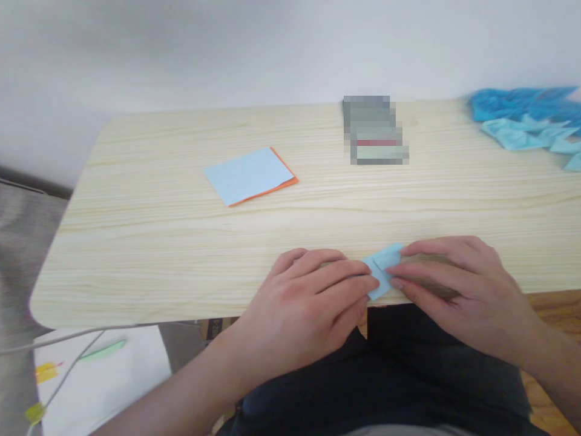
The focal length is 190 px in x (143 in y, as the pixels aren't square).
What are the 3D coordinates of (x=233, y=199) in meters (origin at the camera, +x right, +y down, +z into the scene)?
(-0.069, -0.031, 0.261)

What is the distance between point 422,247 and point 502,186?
0.189 m

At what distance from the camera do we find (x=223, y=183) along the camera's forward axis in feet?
0.894

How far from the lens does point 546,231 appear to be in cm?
18.9

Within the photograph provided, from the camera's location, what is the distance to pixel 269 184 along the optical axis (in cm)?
26.4

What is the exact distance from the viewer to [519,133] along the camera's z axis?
220 mm

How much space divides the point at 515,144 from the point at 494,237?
7.58 inches

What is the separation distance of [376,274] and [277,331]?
0.121 m

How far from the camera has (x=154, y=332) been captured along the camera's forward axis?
19.72 inches

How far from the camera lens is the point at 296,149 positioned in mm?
288

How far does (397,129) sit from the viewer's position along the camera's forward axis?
25.6 centimetres

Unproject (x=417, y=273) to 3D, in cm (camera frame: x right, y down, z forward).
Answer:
(12.1, 7.0, 16.2)

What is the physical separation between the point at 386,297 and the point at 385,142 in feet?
0.893

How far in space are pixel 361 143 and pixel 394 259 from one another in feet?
0.725

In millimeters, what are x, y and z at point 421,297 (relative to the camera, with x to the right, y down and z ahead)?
(125, 101, 163)

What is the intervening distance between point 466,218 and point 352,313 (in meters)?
0.209

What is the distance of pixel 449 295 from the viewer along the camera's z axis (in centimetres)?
15.5

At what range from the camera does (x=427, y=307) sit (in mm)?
158
